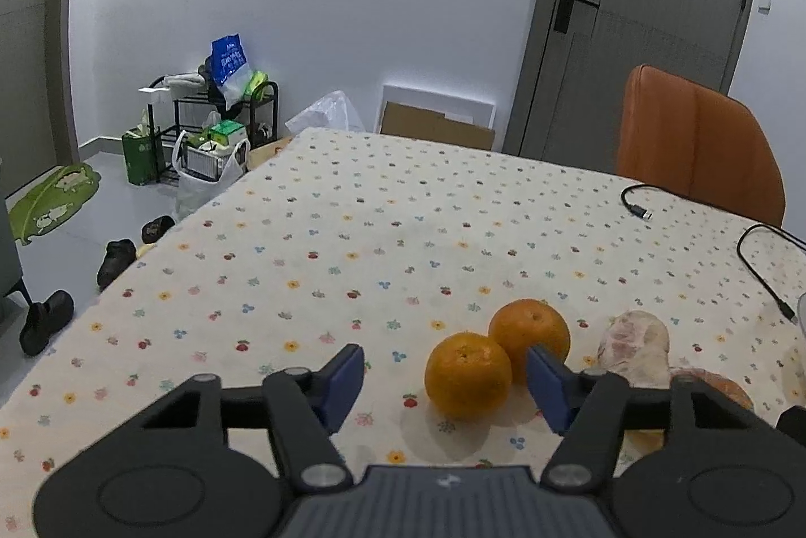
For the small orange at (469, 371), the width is 3.8 centimeters.
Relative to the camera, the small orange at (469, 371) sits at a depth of 17.0 centimeters.
